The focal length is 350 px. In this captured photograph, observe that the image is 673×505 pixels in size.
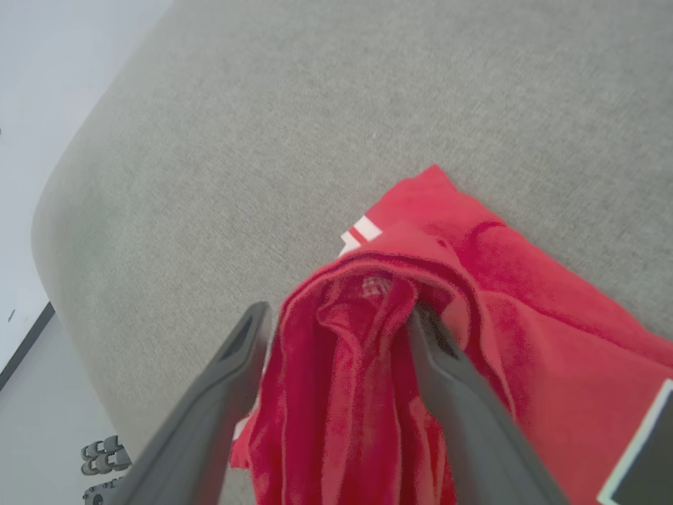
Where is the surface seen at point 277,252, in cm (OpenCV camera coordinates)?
(-3.7, 0.0, 21.8)

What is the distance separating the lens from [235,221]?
0.242 metres

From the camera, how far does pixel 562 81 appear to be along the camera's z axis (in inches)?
7.12

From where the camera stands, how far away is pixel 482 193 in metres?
0.175

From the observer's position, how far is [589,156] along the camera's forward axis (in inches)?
6.38

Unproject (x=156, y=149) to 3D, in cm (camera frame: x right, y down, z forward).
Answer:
(-16.6, -9.6, 31.5)

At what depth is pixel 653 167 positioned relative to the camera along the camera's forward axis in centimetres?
15.0

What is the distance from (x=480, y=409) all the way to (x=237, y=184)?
22.4cm

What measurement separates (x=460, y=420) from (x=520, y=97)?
182mm

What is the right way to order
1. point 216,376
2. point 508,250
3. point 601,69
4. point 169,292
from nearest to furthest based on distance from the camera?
point 216,376 → point 508,250 → point 601,69 → point 169,292

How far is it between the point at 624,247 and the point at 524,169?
0.183ft

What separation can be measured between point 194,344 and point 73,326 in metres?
0.179

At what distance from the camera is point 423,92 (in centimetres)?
21.4

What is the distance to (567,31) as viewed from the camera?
0.191 metres

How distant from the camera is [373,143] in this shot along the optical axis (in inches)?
8.46

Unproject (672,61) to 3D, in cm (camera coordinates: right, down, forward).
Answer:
(16.7, -9.5, 16.4)

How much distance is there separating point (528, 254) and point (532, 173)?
5.3 cm

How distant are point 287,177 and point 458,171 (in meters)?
0.111

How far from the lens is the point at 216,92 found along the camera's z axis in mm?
306

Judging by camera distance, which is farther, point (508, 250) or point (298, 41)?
point (298, 41)

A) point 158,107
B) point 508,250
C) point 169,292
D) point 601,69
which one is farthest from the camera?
point 158,107

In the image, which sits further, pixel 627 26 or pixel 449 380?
pixel 627 26

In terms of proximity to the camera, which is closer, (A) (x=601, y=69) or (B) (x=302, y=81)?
(A) (x=601, y=69)
